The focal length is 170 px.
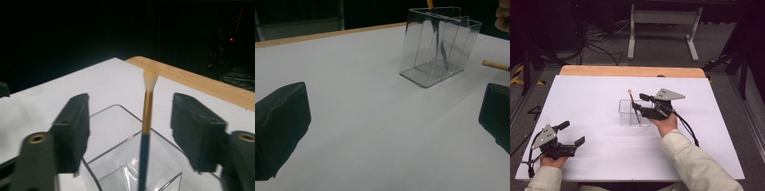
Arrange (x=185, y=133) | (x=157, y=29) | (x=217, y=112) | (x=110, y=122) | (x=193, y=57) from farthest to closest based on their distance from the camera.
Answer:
(x=193, y=57)
(x=157, y=29)
(x=217, y=112)
(x=110, y=122)
(x=185, y=133)

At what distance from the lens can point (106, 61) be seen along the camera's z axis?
1.842 feet

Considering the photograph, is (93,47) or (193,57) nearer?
(93,47)

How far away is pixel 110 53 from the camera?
1301 millimetres

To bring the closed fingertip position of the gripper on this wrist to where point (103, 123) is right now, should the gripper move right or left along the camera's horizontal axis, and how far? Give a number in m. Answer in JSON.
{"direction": "left", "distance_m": 0.025}

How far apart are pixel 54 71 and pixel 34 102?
2.482 ft

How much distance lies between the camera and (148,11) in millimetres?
1286

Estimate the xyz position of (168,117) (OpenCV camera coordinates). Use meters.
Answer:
(0.072, 0.039, 0.313)

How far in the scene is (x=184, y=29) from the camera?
4.857 feet

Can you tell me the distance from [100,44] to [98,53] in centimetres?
6.4

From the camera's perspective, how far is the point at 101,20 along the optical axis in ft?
3.82

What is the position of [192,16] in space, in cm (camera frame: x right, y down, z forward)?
(51.0, -62.7, 140.0)

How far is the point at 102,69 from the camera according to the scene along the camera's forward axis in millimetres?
513

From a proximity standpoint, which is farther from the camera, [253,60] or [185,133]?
[253,60]

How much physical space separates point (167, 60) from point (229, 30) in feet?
2.30

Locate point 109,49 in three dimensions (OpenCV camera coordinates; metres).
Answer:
(-0.135, -0.341, 1.282)

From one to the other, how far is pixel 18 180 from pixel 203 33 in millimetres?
1605

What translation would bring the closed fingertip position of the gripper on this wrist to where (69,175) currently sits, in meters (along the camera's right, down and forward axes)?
(-0.078, 0.101, 0.114)

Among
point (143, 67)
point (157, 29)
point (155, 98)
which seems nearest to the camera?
point (155, 98)

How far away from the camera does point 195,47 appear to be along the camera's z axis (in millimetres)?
1507

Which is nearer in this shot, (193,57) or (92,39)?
(92,39)

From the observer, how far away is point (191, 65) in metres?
1.60

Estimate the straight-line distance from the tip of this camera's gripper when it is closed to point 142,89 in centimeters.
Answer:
29.2

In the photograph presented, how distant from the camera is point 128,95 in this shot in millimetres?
387

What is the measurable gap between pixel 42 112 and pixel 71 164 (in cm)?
32.0

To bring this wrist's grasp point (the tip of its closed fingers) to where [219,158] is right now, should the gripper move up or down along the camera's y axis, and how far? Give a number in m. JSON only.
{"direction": "down", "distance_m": 0.019}

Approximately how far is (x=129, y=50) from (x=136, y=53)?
3.36 inches
